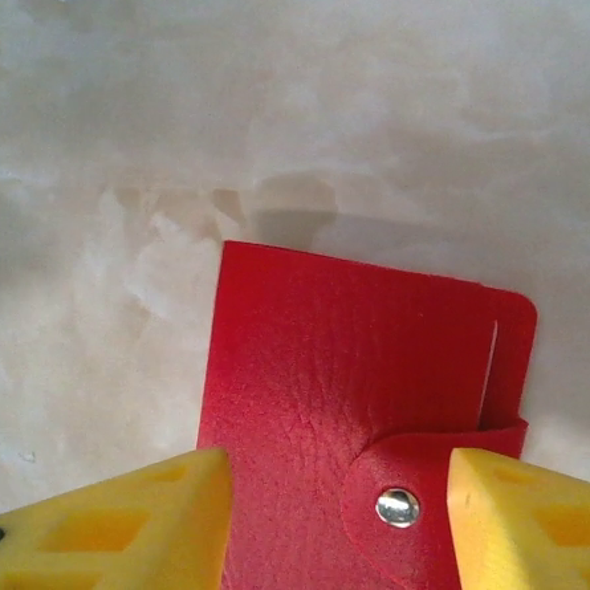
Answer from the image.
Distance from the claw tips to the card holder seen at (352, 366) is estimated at 3.5 centimetres.
